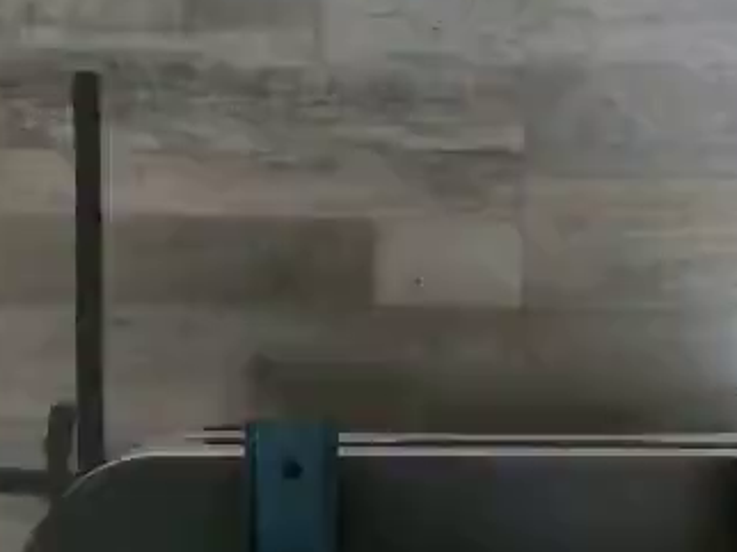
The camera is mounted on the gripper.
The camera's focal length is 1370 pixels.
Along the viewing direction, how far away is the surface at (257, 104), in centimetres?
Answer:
~99.7 centimetres
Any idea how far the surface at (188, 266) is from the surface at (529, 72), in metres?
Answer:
~0.283 metres
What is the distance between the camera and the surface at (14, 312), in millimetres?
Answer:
~1011 millimetres
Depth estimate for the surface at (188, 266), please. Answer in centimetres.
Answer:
~100.2 centimetres
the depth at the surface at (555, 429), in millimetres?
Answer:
~978 millimetres
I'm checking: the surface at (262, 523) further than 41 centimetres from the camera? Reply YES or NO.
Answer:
YES
